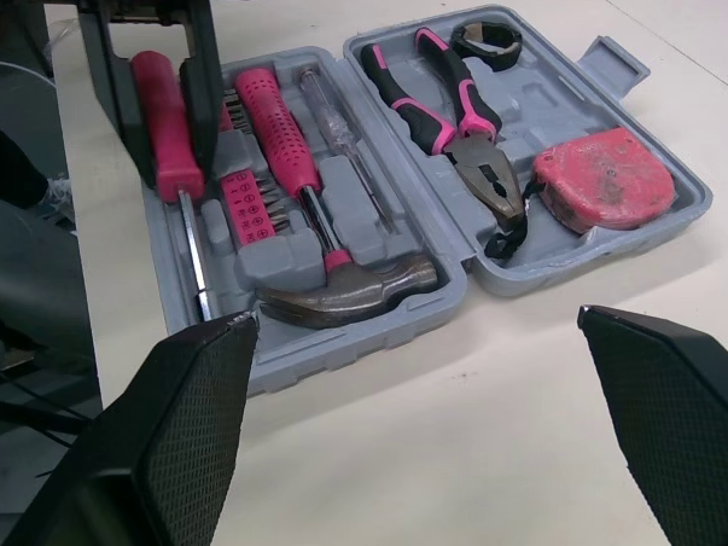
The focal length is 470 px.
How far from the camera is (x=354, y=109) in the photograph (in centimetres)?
26.7

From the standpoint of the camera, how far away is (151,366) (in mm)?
71

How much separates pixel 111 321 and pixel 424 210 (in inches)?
5.88

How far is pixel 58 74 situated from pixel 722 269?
16.07 inches

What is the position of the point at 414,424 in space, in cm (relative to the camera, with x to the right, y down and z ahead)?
(1.9, 5.8, 18.1)

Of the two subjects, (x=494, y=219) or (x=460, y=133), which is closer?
(x=494, y=219)

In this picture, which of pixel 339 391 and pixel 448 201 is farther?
pixel 448 201

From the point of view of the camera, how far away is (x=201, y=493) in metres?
0.070

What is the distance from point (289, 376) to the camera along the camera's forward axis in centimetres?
18.6

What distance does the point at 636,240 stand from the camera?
208mm

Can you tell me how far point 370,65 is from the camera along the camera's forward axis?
0.957 feet

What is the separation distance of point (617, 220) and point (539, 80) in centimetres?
12.2

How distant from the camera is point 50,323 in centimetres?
34.9

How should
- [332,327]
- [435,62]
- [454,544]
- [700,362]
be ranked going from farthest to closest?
[435,62], [332,327], [454,544], [700,362]

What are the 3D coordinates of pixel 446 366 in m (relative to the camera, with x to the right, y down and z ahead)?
(0.034, 0.038, 0.194)

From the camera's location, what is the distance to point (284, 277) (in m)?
0.207

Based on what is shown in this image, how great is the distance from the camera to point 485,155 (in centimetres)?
24.4

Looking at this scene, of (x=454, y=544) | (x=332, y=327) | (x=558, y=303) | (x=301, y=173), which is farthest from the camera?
(x=301, y=173)

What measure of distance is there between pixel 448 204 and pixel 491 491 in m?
0.125

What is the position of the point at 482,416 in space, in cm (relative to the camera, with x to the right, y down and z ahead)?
(4.6, 5.5, 18.2)

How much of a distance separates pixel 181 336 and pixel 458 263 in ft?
0.474

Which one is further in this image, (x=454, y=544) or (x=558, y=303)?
(x=558, y=303)

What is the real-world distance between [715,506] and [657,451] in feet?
0.041
